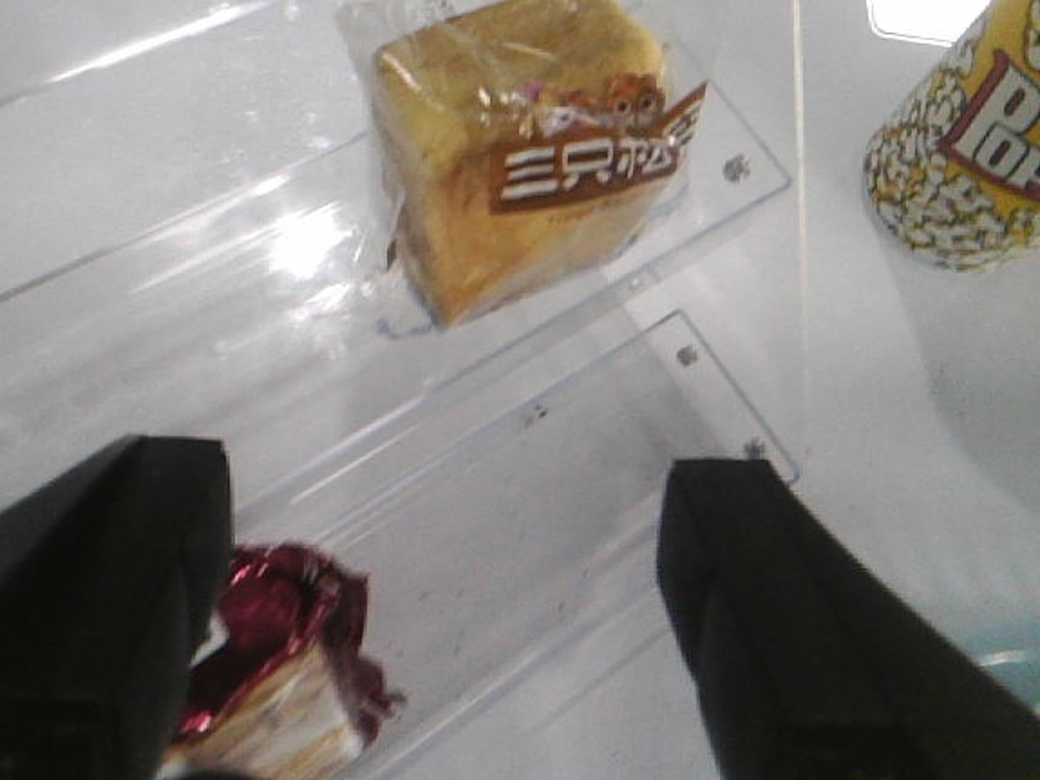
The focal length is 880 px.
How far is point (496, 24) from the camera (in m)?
0.228
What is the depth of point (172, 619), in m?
0.088
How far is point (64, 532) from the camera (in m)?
0.087
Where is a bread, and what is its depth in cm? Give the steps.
Position in the image: (520, 114)
Edges: (391, 191), (664, 100)
Size in pixels = √((664 − 391)² + (191 − 100)²) = 288 px
Actual size ≈ 7.1 cm
Depth = focal length × actual size ÷ size in pixels = 880 × 7.1 ÷ 288 = 21.7 cm
